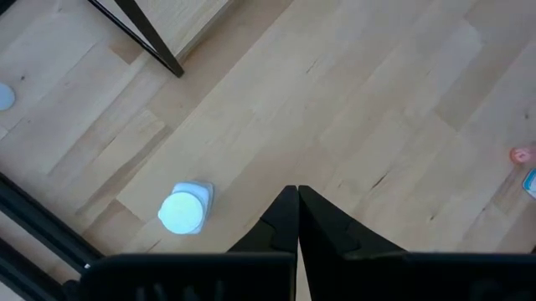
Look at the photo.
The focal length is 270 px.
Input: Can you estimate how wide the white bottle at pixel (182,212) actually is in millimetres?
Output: 40 millimetres
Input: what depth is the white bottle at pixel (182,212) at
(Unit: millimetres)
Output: 251 millimetres
